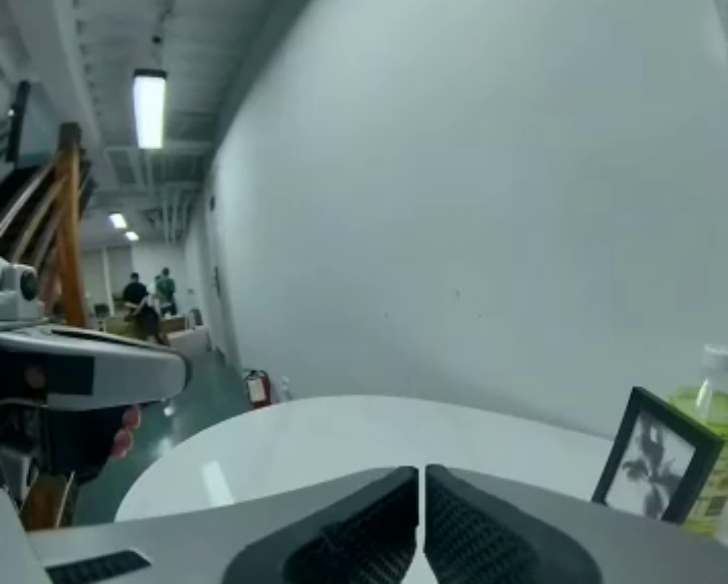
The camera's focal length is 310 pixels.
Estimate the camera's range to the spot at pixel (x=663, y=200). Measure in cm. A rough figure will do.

Its depth is about 28 cm.

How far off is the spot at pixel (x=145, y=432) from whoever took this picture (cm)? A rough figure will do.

Its depth is about 215 cm.

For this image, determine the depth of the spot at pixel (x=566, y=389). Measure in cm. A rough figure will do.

Maybe 42 cm.

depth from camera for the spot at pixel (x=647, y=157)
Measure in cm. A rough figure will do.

29 cm.

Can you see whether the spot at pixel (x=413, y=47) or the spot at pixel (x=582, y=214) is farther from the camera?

The more distant is the spot at pixel (x=413, y=47).

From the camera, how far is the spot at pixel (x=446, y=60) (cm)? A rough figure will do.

Roughly 56 cm from the viewpoint.

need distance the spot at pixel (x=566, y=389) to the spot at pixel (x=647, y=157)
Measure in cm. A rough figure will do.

It's about 38 cm.

